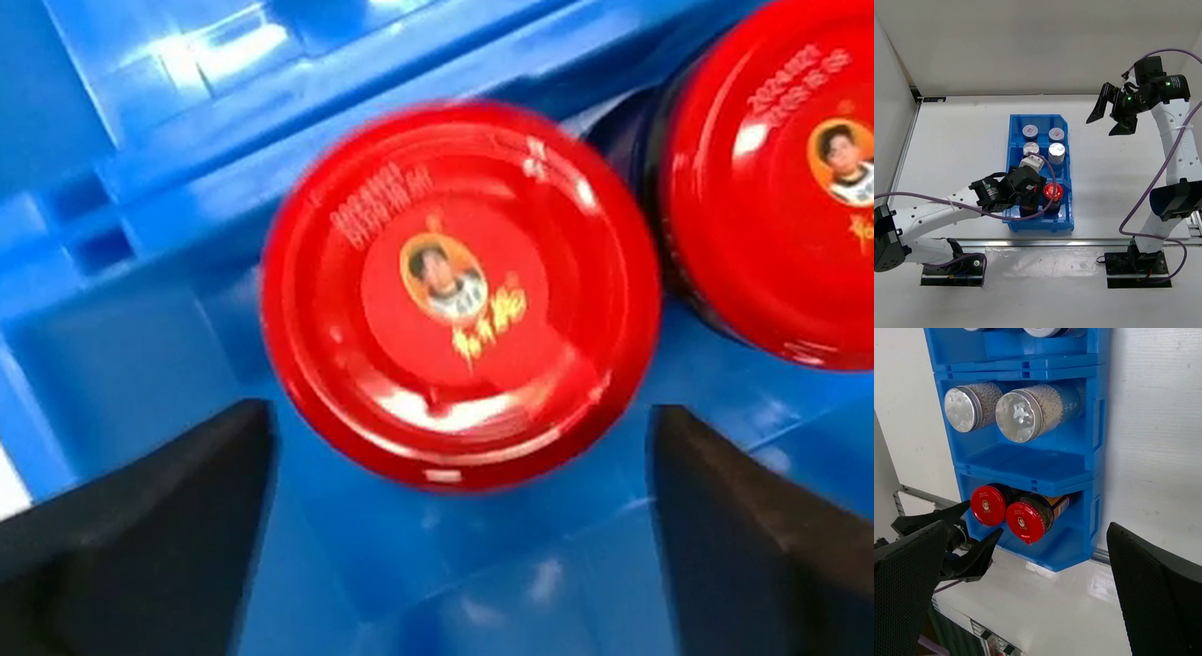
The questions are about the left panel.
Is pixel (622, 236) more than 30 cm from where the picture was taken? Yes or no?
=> No
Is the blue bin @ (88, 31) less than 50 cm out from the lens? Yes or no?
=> Yes
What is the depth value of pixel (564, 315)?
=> Roughly 14.1 cm
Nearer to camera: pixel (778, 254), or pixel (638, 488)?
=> Pixel (778, 254)
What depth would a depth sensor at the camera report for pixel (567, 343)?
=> Roughly 14.0 cm
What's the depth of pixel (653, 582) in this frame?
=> Roughly 23.2 cm
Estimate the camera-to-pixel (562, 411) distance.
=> Roughly 13.3 cm
